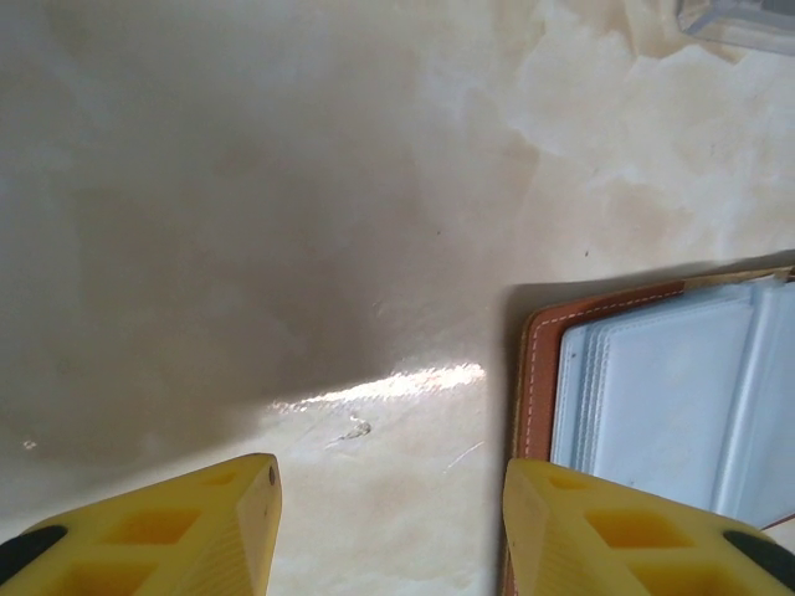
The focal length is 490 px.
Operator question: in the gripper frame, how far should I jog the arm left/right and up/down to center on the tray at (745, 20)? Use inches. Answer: 3.5 inches right, then 3.2 inches up
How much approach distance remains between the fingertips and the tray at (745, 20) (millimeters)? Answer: 73 millimeters
